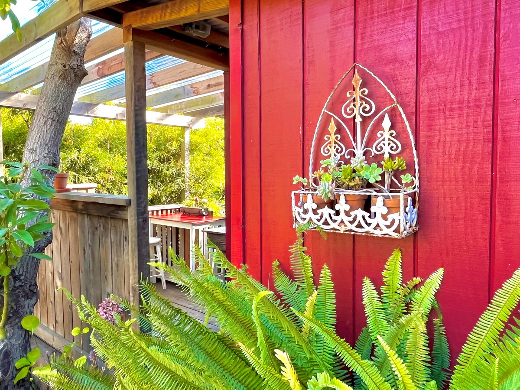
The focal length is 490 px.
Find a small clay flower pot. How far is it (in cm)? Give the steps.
Position in the image: (391, 205)
Edges: (372, 200), (405, 207)
Span in the image = sqrt((405 - 372)^2 + (207 - 200)^2) = 34 px
Real span: about 13.5 cm
Depth = focal length * real span / span in the image = 490 * 13.5 / 34 = 194.6 cm
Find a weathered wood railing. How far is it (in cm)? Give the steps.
Position in the image: (83, 260)
Edges: (53, 346), (105, 196)
Span in the image = sqrt((105 - 53)^2 + (346 - 196)^2) = 159 px
Real span: about 120.3 cm
Depth = focal length * real span / span in the image = 490 * 120.3 / 159 = 370.7 cm
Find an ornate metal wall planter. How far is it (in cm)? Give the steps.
Position in the image: (360, 163)
Edges: (359, 233), (363, 66)
Span in the image = sqrt((363 - 359)^2 + (233 - 66)^2) = 167 px
Real span: about 71.0 cm
Depth = focal length * real span / span in the image = 490 * 71.0 / 167 = 208.3 cm
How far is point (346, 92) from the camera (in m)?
2.197
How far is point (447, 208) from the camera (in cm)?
204.9
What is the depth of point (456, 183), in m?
2.029
